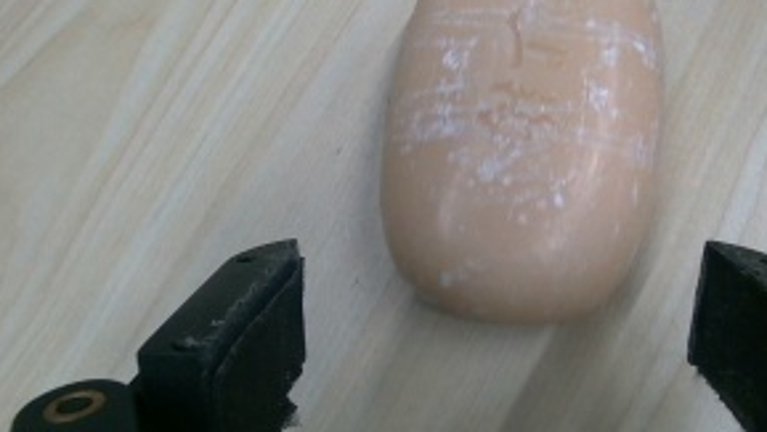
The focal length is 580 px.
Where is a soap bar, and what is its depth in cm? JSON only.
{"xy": [529, 88], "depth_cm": 11.3}
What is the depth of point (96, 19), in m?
0.156
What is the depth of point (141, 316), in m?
0.137
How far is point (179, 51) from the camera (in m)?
0.152
